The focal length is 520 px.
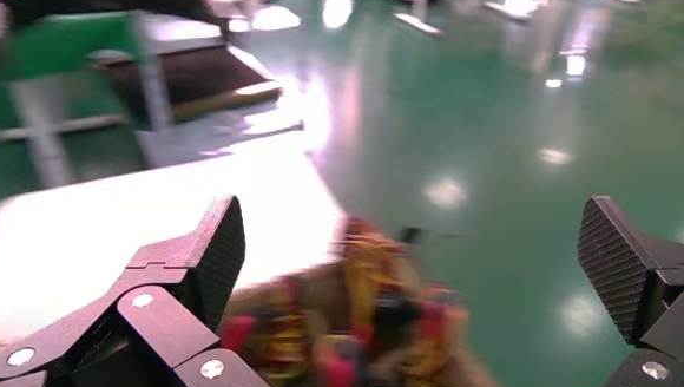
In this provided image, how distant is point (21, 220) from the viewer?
3.134ft

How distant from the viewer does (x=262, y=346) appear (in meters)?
0.428

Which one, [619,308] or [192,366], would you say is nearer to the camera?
[192,366]

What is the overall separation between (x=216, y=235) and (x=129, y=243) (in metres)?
0.836

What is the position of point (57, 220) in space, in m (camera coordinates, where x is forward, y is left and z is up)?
(0.952, 0.506, -0.047)

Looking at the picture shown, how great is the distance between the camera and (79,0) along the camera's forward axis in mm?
265

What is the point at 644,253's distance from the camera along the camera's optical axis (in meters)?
0.111

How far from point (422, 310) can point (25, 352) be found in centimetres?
31.2

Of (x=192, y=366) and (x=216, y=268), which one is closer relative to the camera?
(x=192, y=366)

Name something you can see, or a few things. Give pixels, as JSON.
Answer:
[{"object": "blurred box", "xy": [347, 346]}]

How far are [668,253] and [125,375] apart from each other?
0.381 ft

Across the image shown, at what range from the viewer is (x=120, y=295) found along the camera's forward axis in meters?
0.104

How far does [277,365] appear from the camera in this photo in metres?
0.431

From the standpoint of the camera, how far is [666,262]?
0.107 m

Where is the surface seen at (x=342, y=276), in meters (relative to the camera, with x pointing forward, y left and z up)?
(0.458, -0.001, -0.073)

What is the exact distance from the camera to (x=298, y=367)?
42.6 centimetres

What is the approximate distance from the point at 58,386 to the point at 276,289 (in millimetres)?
359
